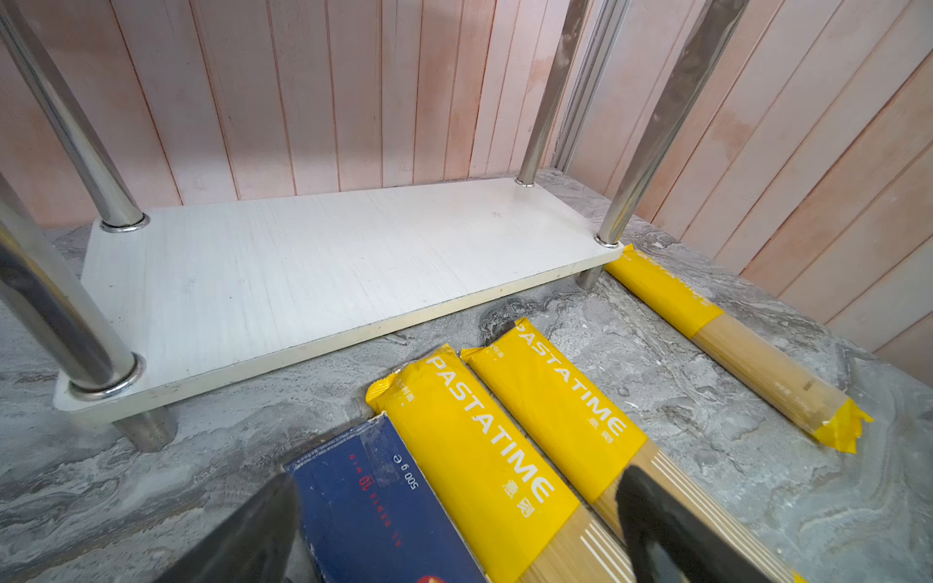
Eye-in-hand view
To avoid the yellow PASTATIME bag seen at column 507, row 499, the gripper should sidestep left.
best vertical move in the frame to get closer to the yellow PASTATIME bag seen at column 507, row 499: down
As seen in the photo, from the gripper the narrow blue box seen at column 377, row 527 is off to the left.
